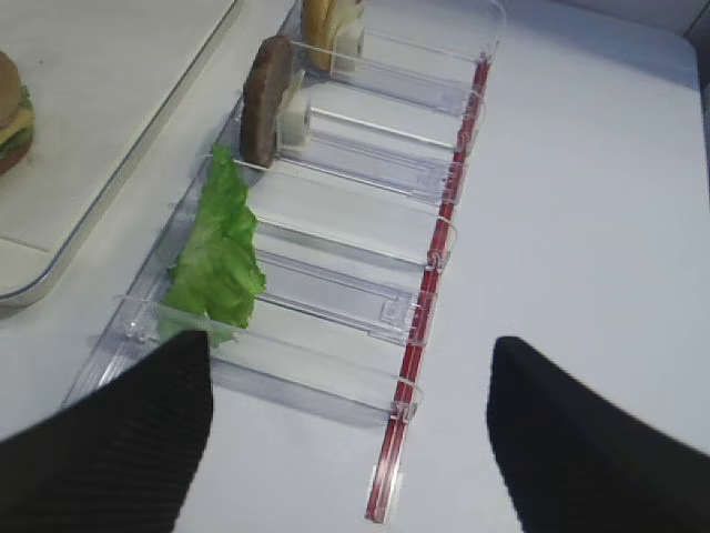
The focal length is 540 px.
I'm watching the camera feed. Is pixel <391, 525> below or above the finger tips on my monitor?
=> Pixel <391, 525> appears below the finger tips in the picture.
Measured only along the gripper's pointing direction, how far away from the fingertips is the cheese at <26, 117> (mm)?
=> That'd be 266 millimetres.
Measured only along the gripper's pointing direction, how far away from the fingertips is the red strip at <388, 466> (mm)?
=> That'd be 134 millimetres.
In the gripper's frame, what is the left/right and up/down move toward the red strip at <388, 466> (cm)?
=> The gripper should go 1.9 centimetres to the right and 15.7 centimetres down.
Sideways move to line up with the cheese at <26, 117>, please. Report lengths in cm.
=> 21.8 centimetres to the left, approximately.
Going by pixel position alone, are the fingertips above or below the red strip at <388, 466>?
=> The fingertips appear above the red strip at <388, 466> in the photo.
